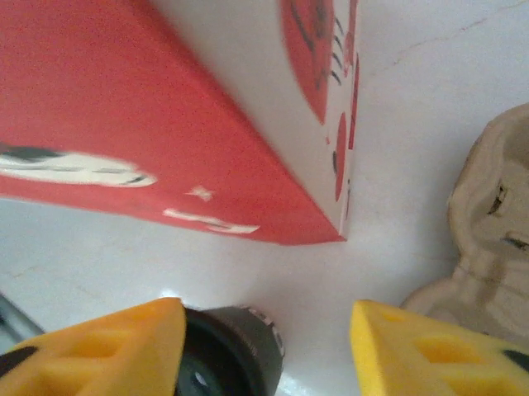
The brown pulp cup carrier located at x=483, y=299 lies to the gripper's right.
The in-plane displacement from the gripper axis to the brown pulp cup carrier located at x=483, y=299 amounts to 114 mm right and 51 mm down.
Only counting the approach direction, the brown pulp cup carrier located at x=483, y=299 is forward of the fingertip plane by 59 mm.
